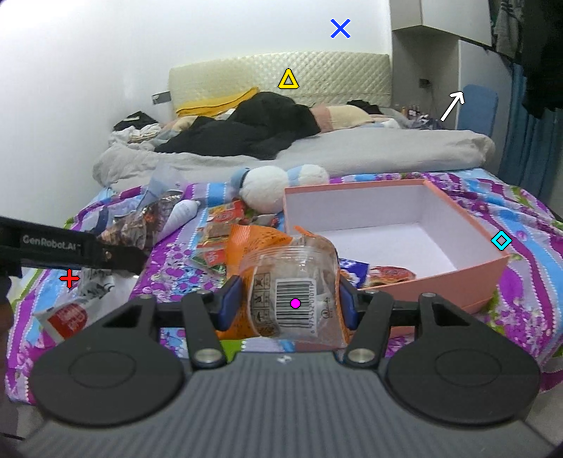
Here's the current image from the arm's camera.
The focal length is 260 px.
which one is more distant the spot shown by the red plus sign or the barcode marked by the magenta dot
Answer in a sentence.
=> The spot shown by the red plus sign is more distant.
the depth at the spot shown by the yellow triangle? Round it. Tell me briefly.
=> About 1.8 m from the camera.
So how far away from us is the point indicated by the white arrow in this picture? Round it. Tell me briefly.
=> 1.5 m from the camera.
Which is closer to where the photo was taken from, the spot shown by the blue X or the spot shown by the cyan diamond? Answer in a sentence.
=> The spot shown by the cyan diamond is nearer.
